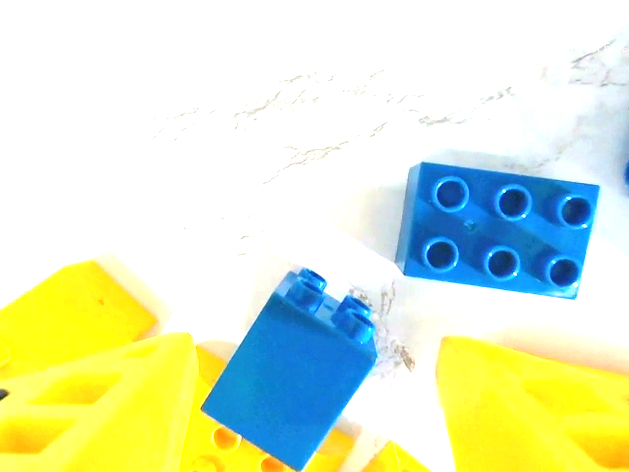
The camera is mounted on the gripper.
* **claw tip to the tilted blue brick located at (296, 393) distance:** 0.5 inches
